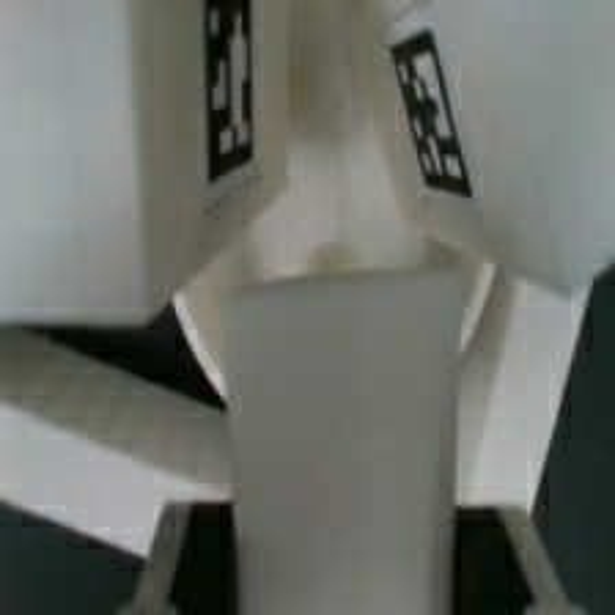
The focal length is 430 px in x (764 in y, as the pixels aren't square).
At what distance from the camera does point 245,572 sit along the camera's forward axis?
78mm

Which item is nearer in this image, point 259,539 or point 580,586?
point 259,539

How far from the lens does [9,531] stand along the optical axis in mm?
183

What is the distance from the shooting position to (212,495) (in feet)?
0.461

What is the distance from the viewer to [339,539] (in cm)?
7.6

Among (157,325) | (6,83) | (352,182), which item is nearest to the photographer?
(6,83)

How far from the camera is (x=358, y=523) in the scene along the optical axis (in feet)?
0.249

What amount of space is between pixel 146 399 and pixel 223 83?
0.095 m

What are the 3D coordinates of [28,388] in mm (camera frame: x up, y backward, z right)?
(-16, -147, -96)

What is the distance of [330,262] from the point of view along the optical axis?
148 mm

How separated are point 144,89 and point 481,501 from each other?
4.71 inches

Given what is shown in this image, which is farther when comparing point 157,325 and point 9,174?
point 157,325

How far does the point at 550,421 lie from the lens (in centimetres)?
13.1

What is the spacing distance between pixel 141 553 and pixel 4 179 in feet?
0.327

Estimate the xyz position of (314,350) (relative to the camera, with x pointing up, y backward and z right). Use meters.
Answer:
(-0.004, -0.072, 0.000)

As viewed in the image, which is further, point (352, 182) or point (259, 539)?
point (352, 182)

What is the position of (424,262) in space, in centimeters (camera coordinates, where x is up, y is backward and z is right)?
(0.8, -14.7, 3.8)

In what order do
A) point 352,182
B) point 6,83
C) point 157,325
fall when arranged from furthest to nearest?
point 157,325
point 352,182
point 6,83

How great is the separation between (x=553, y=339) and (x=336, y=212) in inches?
2.68

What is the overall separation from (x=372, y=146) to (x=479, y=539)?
82 mm

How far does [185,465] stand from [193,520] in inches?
2.67

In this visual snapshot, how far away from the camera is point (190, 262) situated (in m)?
0.081

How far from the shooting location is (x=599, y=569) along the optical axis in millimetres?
174
